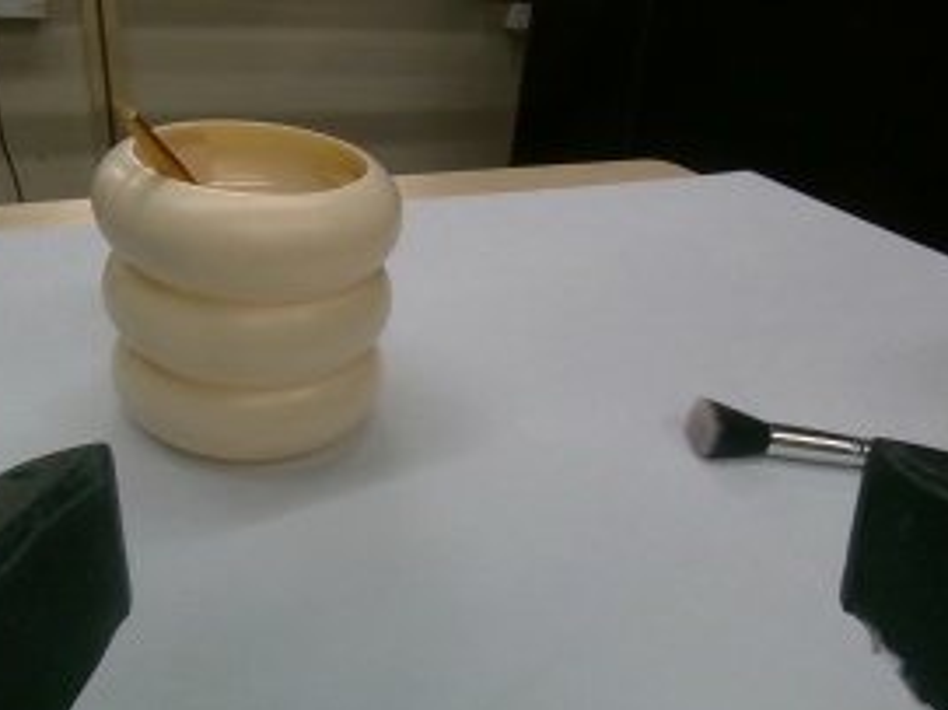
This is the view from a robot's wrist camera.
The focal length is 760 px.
<question>To grasp the cup @ (246, 278), what opening width is needed?
A: 0.095 metres
B: 0.179 metres</question>
<answer>A</answer>
<question>I want the one farther from the camera, the cup @ (246, 278) or the silver ferrule @ (802, 445).
A: the cup
B: the silver ferrule</question>
<answer>B</answer>
<question>which one closer to camera, the thin stick @ (159, 159) or the brush @ (732, 431)?
A: the thin stick
B: the brush</question>
<answer>A</answer>
<question>The thin stick @ (159, 159) is how far from the cup @ (246, 278)?
A: 0.043 metres
B: 0.014 metres
C: 0.020 metres
D: 0.030 metres</question>
<answer>A</answer>
<question>Estimate how far the silver ferrule @ (802, 445) lies from the brush @ (732, 431) in the physical scene.
A: 0.016 metres
B: 0.007 metres
C: 0.033 metres</question>
<answer>C</answer>
